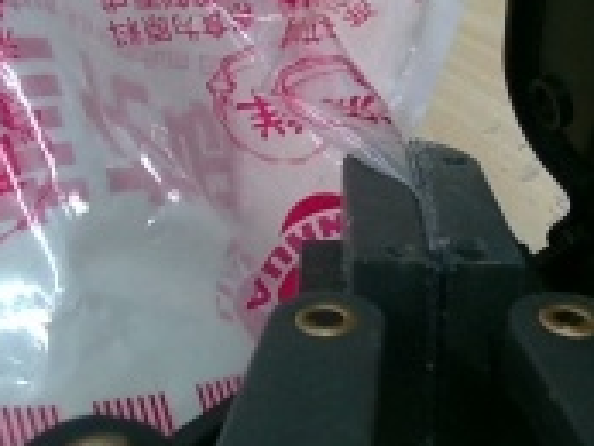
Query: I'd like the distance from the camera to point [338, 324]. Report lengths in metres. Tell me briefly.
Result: Around 0.079 metres.
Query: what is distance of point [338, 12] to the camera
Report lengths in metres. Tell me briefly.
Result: That's 0.162 metres.
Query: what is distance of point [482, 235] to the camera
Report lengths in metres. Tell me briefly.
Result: Looks like 0.090 metres.
